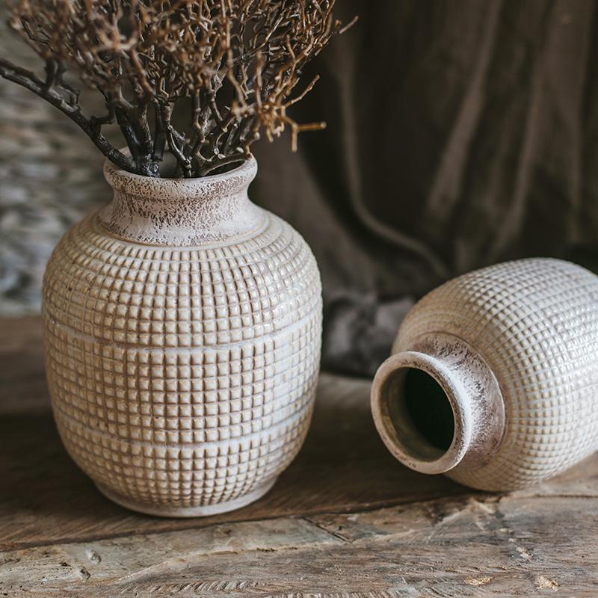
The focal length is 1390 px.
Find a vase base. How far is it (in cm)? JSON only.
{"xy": [187, 510], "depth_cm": 99.9}
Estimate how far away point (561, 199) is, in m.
1.26
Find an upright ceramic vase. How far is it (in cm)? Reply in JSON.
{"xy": [181, 344], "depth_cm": 91.2}
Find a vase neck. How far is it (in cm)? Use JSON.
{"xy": [180, 208], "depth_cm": 92.8}
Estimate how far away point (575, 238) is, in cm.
127.8
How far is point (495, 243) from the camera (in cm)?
129.2
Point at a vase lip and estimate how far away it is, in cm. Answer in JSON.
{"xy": [182, 185], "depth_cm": 91.4}
